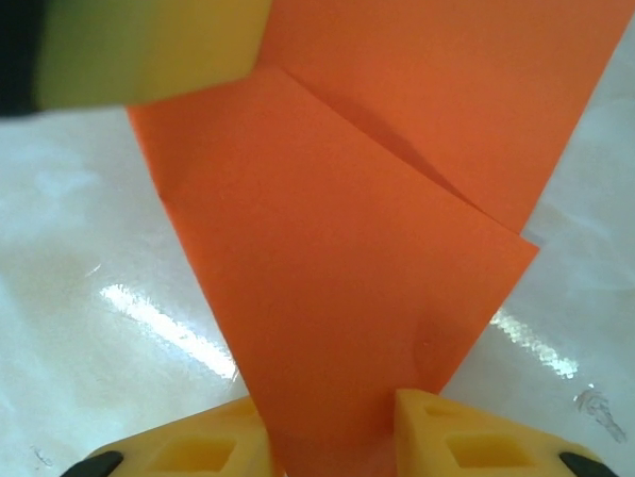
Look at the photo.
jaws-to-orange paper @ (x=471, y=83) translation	27 mm to the right, 66 mm up and 24 mm forward.
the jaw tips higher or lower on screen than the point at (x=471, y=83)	Lower.
